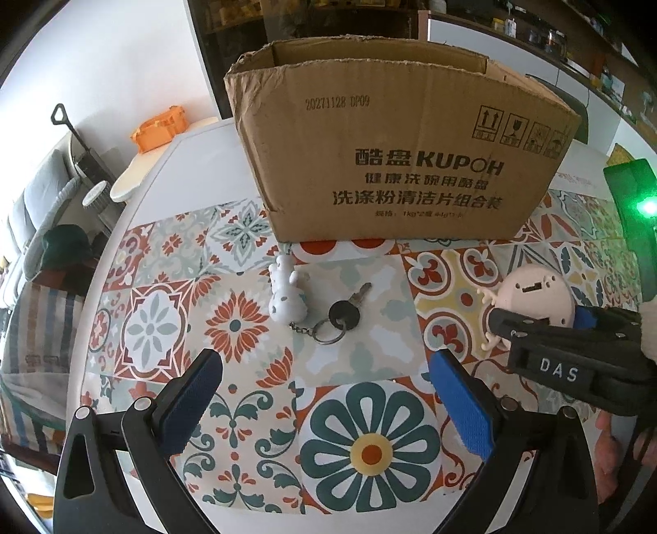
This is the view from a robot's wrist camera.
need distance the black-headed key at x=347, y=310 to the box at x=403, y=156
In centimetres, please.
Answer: 11.0 centimetres
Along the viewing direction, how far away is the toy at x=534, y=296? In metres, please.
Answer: 0.133 metres
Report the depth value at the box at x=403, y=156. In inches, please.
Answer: 5.3 inches
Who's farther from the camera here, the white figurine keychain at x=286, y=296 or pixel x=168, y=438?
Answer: The white figurine keychain at x=286, y=296
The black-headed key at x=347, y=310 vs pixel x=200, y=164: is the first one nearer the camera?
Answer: Yes
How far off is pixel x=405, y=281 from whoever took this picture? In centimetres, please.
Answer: 19.1 centimetres
